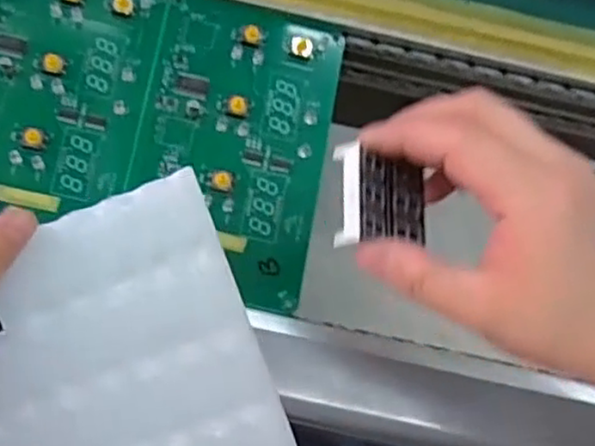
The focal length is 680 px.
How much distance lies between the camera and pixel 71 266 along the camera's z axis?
30.5 cm

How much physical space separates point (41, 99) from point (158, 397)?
172mm

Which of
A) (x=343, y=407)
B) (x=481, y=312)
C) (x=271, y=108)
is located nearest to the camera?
(x=481, y=312)

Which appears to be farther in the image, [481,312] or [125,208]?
[125,208]

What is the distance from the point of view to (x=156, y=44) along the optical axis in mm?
383

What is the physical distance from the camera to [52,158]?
349 millimetres

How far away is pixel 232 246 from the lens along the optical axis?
0.357 meters

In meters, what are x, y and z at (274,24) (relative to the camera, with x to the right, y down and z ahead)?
(-0.016, -0.109, 0.404)

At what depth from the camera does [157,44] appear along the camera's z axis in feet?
1.259

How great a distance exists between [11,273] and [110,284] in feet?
0.151

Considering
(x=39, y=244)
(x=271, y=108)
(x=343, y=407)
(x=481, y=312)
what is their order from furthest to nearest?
(x=271, y=108), (x=343, y=407), (x=39, y=244), (x=481, y=312)

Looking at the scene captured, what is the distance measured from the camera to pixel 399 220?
0.293 m

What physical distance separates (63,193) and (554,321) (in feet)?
0.763

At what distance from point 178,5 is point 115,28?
1.52 inches

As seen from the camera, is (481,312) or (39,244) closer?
(481,312)

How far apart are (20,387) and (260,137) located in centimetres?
18.4

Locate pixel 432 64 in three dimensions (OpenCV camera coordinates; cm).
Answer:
(7.3, -8.8, 43.1)

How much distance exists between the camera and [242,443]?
12.53 inches

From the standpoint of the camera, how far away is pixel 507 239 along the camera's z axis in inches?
10.28

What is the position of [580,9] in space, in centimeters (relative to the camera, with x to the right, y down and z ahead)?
(15.6, -11.8, 45.2)

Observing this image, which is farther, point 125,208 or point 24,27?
point 24,27

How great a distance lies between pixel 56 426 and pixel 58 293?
0.212 feet

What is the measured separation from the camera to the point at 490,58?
16.98 inches
